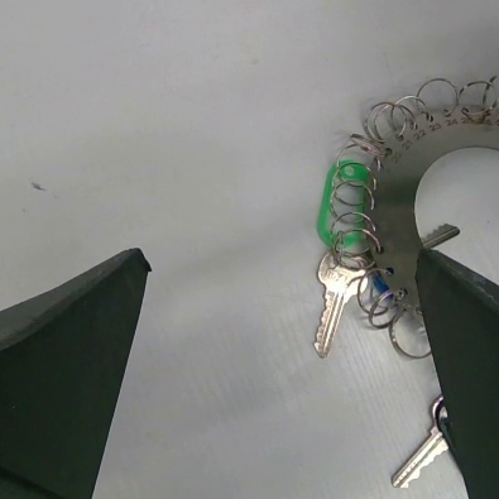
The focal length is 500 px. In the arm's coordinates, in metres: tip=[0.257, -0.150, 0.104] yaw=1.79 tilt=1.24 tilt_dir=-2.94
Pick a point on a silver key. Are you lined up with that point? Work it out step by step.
Silver key: pixel (329, 306)
Spot straight below the gripper: (271, 305)
Offset right in the picture ≈ 0.028 m
Offset up in the picture ≈ 0.000 m
Picture right, in the arm's axes = (cos(yaw), sin(yaw)) = (cos(1.79), sin(1.79)) = (-0.217, 0.976)
Picture up, in the arm's axes = (-sin(yaw), cos(yaw)) = (-0.976, -0.217)
Move = offset right × picture right + offset up × picture up = 0.028 × (-0.217, 0.976) + 0.000 × (-0.976, -0.217) = (-0.006, 0.027) m
Goal = tip + move = (0.257, -0.150) + (-0.006, 0.027) = (0.251, -0.123) m
Length of the move = √((-0.006)² + 0.027²) = 0.028 m
Lined up (within 0.02 m)? 0.028 ≥ 0.02, so no
